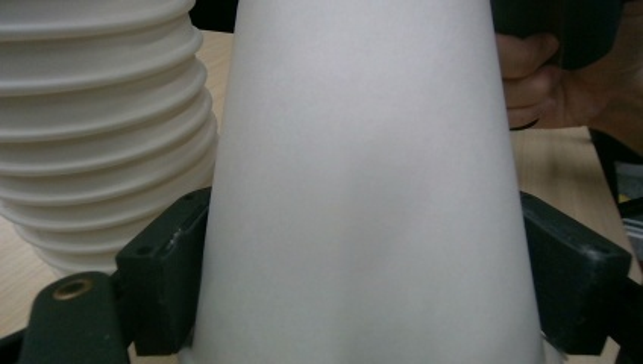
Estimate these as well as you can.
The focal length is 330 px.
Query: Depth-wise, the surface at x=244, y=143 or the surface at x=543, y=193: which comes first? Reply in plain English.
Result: Looks like the surface at x=244, y=143.
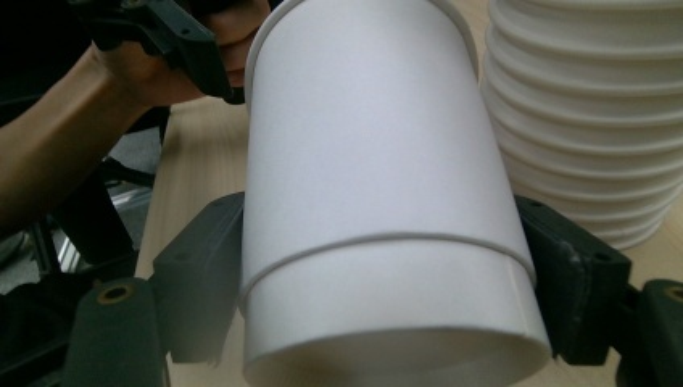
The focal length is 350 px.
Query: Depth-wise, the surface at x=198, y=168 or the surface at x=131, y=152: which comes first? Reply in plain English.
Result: Looks like the surface at x=198, y=168.
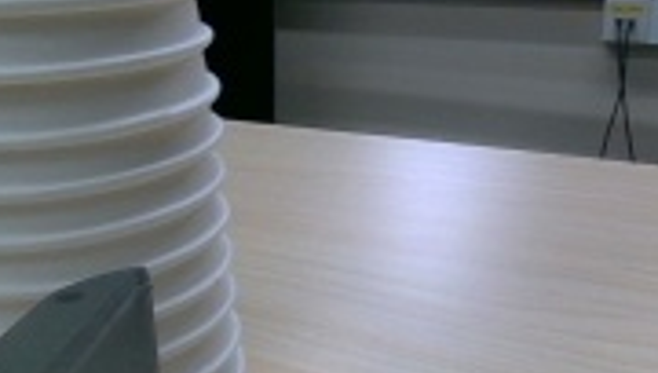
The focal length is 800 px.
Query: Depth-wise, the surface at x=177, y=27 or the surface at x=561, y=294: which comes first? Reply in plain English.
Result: Looks like the surface at x=177, y=27.
